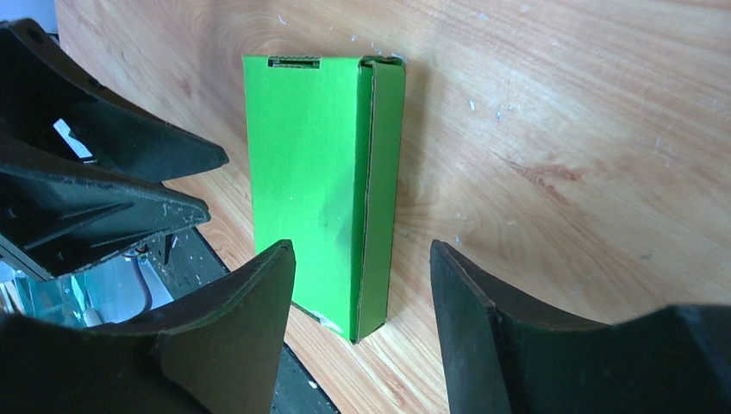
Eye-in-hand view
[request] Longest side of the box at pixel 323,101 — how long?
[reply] Approximately 12.3 centimeters.
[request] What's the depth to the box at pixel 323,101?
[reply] Depth: 14.8 centimeters.
